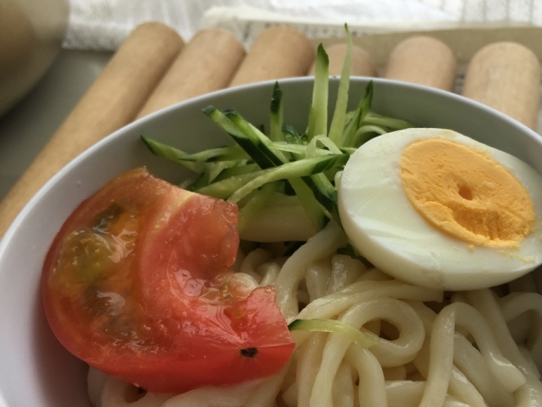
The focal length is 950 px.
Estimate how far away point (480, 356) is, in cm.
22.7
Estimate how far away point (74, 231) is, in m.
0.24
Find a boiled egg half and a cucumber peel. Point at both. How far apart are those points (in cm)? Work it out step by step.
Boiled egg half: pixel (446, 210), depth ≈ 23.1 cm
Cucumber peel: pixel (335, 328), depth ≈ 21.7 cm
Offset across the image ≈ 3.9 cm
Depth offset = 23.1 - 21.7 = 1.4 cm
Total distance = sqrt(offset across the image^2 + depth offset^2) = sqrt(3.9^2 + 1.4^2) = 4.1 cm
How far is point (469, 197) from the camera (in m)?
0.24
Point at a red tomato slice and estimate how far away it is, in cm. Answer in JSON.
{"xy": [159, 290], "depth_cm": 22.1}
